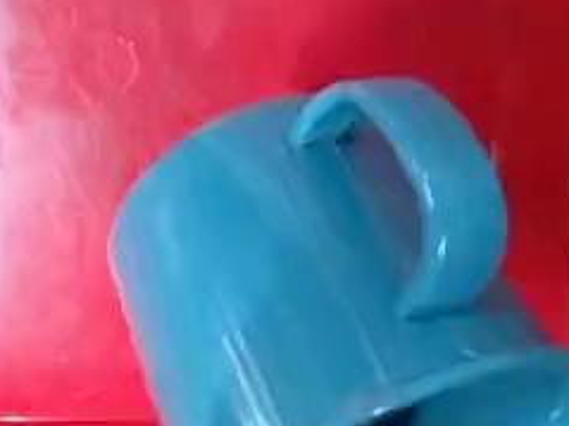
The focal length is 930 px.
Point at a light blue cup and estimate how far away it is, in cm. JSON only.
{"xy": [346, 365], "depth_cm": 12.8}
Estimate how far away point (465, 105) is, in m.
0.217
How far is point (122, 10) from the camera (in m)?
0.216
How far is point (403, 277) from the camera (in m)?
0.137
